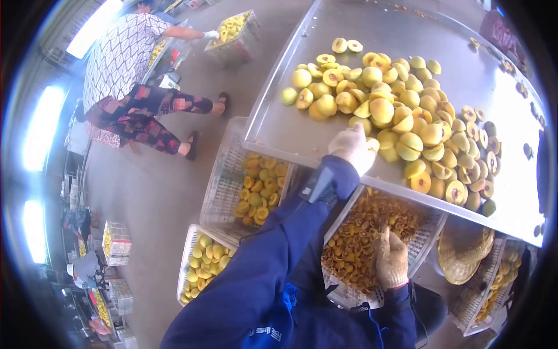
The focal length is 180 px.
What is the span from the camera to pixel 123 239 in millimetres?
1250

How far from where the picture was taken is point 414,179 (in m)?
0.354

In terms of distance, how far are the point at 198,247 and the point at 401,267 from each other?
0.795 metres

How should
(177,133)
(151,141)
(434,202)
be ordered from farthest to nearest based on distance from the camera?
(177,133) > (151,141) > (434,202)

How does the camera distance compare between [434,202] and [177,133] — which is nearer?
[434,202]

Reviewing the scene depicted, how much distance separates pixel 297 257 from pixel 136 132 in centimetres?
103.9

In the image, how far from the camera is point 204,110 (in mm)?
991

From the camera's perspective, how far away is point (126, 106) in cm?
53.0

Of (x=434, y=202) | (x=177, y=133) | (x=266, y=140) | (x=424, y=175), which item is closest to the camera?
(x=434, y=202)

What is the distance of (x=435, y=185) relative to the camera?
0.328m

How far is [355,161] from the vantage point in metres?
0.340

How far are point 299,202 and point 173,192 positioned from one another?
3.846 feet

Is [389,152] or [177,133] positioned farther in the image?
[177,133]

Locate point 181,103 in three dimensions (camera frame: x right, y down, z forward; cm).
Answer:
(-51.8, -36.7, 81.0)

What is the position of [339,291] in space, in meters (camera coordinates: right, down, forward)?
(0.230, 0.451, 0.534)

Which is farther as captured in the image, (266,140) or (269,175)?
(269,175)

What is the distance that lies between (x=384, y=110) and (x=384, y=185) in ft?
0.595

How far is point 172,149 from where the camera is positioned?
3.323 ft

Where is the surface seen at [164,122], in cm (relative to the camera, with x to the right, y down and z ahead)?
(-121.0, -52.9, 157.8)

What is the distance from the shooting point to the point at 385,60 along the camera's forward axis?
17.05 inches

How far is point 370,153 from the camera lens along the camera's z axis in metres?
0.376

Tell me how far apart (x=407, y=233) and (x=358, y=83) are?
0.616 metres

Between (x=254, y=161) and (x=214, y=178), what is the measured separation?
9.74 inches
